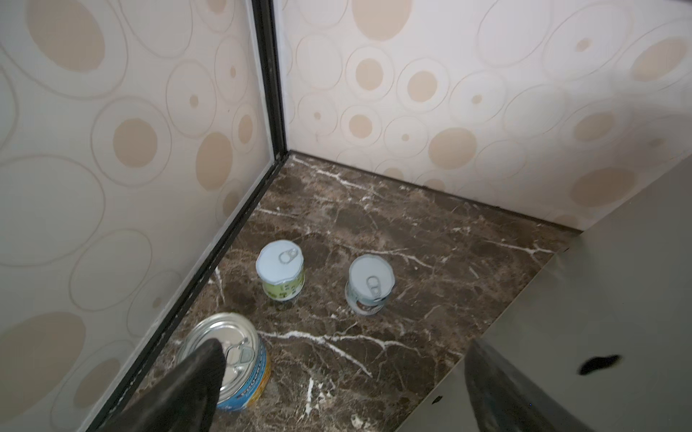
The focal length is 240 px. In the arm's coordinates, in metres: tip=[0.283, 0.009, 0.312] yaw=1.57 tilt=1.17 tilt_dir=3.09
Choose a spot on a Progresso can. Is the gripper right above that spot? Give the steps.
Progresso can: pixel (229, 327)
Spot straight below the gripper: (315, 413)
Offset right in the image ≈ -0.107 m
Offset up in the image ≈ 0.070 m
Image right, in the arm's axes = (cos(yaw), sin(yaw)) = (cos(1.57), sin(1.57)) = (0.001, 1.000)
Image up, in the arm's axes = (-sin(yaw), cos(yaw)) = (-1.000, 0.001)
Move = offset right · image right + offset up · image up = -0.107 · (0.001, 1.000) + 0.070 · (-1.000, 0.001) = (-0.070, -0.107) m
Goal = tip + move = (0.283, 0.009) + (-0.070, -0.107) = (0.213, -0.098) m
Length of the move = √((-0.070)² + (-0.107)²) = 0.128 m
Lined up (within 0.02 m)? 0.128 ≥ 0.02, so no
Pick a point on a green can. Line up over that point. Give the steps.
Green can: pixel (279, 260)
Spot straight below the gripper: (315, 413)
Offset right in the image ≈ -0.071 m
Offset up in the image ≈ 0.183 m
Image right, in the arm's axes = (cos(yaw), sin(yaw)) = (cos(1.57), sin(1.57)) = (0.001, 1.000)
Image up, in the arm's axes = (-sin(yaw), cos(yaw)) = (-1.000, 0.001)
Move = offset right · image right + offset up · image up = -0.071 · (0.001, 1.000) + 0.183 · (-1.000, 0.001) = (-0.183, -0.071) m
Goal = tip + move = (0.283, 0.009) + (-0.183, -0.071) = (0.100, -0.062) m
Length of the move = √((-0.183)² + (-0.071)²) = 0.196 m
Already lined up (within 0.02 m)? 0.196 ≥ 0.02, so no
